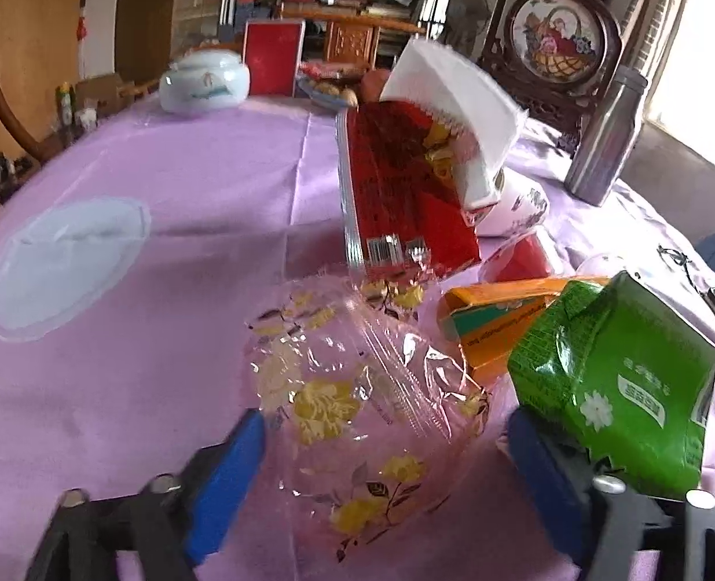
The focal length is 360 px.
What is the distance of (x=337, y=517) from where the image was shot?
0.10m

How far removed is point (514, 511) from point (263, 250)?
19.9cm

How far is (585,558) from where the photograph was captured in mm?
43

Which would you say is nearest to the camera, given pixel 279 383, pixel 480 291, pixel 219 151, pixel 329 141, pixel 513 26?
pixel 279 383

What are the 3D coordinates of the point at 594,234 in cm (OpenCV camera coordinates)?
(26.3, -6.8, 33.2)

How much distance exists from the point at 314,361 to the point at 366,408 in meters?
0.03

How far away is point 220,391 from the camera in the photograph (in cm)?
14.3

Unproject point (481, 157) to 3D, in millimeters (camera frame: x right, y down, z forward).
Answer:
(58, -65, 155)

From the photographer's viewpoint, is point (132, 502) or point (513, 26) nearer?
point (132, 502)

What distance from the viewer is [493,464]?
13.3 centimetres

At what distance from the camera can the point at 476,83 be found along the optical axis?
0.452 feet

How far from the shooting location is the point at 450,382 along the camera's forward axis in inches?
4.59

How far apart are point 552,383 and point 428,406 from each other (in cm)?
4.0

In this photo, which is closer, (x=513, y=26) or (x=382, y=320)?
(x=382, y=320)

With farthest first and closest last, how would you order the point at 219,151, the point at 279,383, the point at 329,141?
1. the point at 329,141
2. the point at 219,151
3. the point at 279,383

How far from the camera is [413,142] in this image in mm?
164

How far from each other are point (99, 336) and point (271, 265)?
110 mm

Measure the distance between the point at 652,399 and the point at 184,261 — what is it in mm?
238

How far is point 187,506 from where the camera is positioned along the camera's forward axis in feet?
0.20

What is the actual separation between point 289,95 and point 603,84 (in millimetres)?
595

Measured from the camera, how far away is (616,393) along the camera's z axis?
0.264 ft

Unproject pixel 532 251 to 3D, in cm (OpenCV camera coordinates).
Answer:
(10.0, -2.4, 18.7)

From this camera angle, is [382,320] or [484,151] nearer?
[382,320]
